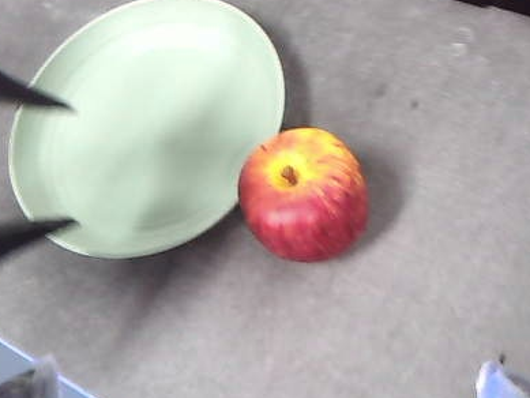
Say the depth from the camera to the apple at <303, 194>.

around 31.6 centimeters

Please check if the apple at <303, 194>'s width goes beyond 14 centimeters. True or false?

false

